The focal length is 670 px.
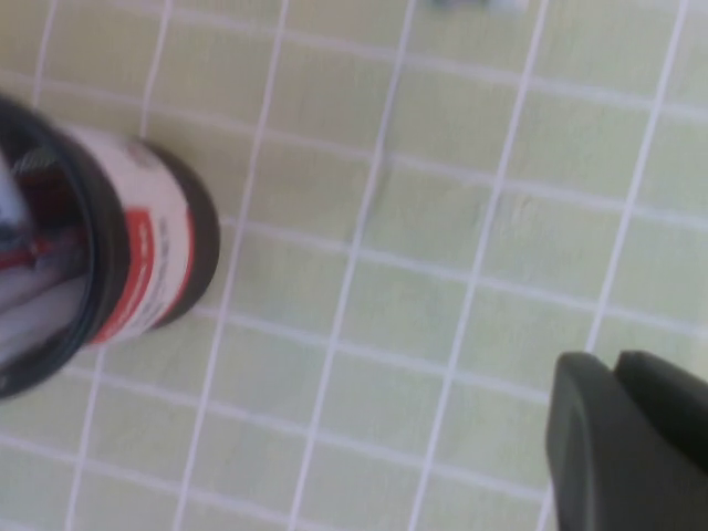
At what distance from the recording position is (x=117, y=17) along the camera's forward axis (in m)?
0.272

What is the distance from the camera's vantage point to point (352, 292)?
26.7 centimetres

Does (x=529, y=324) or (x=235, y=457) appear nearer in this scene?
(x=529, y=324)

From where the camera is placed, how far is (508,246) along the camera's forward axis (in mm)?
256

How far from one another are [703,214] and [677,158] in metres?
0.022

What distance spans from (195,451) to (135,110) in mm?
144

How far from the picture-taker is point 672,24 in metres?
0.242

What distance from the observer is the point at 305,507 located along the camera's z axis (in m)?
0.277

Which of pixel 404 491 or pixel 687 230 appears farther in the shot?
pixel 404 491

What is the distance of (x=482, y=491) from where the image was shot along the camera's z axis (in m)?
0.266

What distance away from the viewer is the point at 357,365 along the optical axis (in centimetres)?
26.9

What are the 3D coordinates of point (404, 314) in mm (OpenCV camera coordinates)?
(24, 17, 265)

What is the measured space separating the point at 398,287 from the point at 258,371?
0.068 m

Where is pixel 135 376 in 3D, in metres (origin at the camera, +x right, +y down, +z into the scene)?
(-0.088, 0.044, 0.284)

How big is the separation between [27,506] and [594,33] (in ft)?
0.998

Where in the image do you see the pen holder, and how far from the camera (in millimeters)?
[112, 254], 183 millimeters

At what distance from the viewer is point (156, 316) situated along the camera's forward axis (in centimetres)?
23.5
